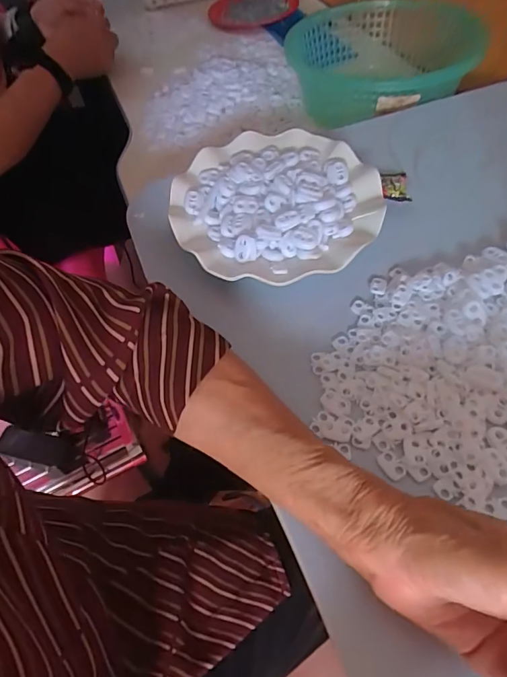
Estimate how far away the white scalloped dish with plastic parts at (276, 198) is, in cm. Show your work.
Opposite edges: (168, 209), (386, 209)
Real span ≈ 18.9 cm
Span in the image = 386 − 168 = 218 px
Focal length ≈ 450 px
Distance from the camera = focal length × real span / span in the image = 450 × 18.9 / 218 = 39.0 cm
